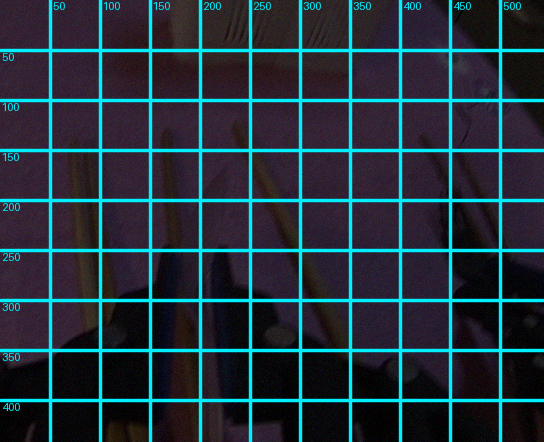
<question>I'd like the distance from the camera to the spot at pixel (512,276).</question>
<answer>7.7 in</answer>
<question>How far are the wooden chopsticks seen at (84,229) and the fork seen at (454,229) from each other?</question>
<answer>7.9 in</answer>
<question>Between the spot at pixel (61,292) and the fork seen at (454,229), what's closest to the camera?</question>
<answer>the spot at pixel (61,292)</answer>
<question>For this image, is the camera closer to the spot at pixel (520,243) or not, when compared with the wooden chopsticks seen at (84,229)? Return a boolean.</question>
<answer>false</answer>
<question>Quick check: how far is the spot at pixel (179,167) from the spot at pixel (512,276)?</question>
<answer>7.6 in</answer>
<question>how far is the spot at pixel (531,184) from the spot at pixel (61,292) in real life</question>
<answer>13.3 in</answer>
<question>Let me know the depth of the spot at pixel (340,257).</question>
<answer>7.4 in</answer>
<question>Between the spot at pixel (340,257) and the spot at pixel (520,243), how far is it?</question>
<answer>6.0 in</answer>
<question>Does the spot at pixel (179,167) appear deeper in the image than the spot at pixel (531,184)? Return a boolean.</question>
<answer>false</answer>
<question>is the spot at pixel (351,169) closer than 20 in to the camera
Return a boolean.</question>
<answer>true</answer>
